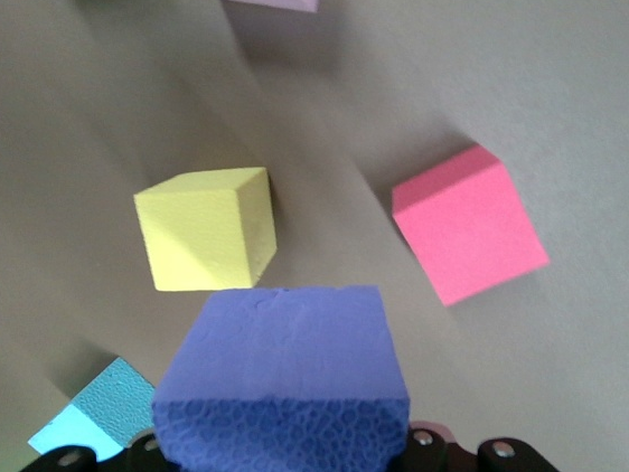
Prompt: What's the difference between how far the point at (74, 405) is and how far the purple foam cube at (284, 398) is from the camera?
Response: about 0.208 meters

Prompt: For the log: distance between the purple foam cube at (284, 398) and the point at (232, 385)?
Response: about 0.014 meters

Prompt: Tell me the distance from the viewpoint to the point at (277, 121).
Response: about 0.275 meters

Prompt: Has the point at (378, 161) got more than 0.4 meters of space between it and the camera?
Response: no

Prompt: Find which of the point at (284, 396) and the point at (610, 452) lies farther from the camera.
Response: the point at (610, 452)

